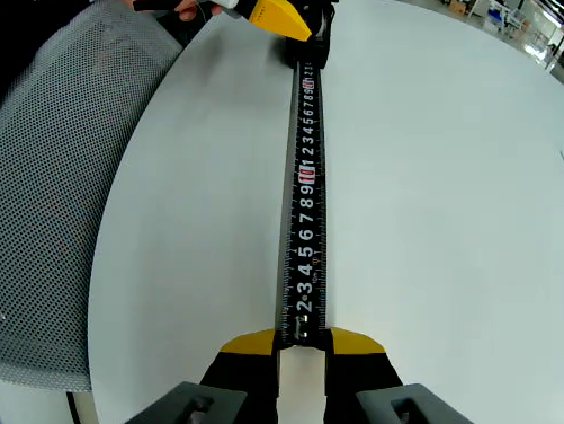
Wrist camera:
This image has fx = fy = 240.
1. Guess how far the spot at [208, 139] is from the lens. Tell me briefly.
Roughly 7.1 inches.
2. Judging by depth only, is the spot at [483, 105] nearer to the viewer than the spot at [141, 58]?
yes
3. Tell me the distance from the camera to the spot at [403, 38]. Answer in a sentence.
The depth is 8.8 inches.
